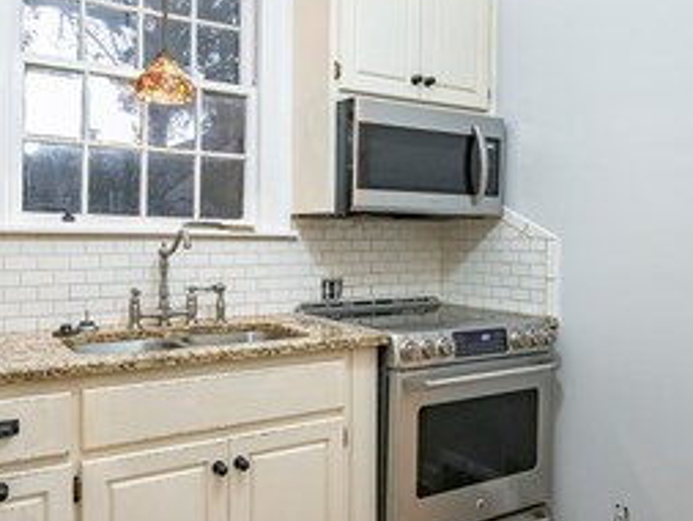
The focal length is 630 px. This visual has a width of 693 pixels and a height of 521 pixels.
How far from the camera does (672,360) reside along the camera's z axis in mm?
2206

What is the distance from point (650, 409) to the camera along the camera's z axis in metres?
2.27

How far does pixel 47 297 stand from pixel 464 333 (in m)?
1.42

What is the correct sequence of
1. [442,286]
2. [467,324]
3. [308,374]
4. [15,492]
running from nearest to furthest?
[15,492] → [308,374] → [467,324] → [442,286]

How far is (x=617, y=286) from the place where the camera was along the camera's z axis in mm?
2360

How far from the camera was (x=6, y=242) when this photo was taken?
1.98 metres

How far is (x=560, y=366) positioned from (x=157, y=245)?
1618mm

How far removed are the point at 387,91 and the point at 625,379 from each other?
4.49ft

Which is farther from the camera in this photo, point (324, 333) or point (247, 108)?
point (247, 108)

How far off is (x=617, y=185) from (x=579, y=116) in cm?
31

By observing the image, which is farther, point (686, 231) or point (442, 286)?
point (442, 286)

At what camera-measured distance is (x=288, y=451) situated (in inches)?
76.3

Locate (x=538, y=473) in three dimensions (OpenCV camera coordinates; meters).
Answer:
(0.71, 0.80, 2.49)

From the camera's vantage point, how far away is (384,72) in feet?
8.03

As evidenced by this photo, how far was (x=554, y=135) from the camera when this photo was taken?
101 inches

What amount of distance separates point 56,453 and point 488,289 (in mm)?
1905

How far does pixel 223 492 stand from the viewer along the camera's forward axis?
1812 mm

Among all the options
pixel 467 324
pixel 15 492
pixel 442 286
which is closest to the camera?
pixel 15 492

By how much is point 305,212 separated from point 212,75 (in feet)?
2.21

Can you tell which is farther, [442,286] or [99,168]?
[442,286]

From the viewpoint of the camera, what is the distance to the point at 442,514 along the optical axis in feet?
7.23

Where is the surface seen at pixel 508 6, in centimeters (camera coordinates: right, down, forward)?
(67, -109, 272)

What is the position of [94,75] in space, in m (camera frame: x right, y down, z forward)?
(-0.94, -0.68, 2.22)
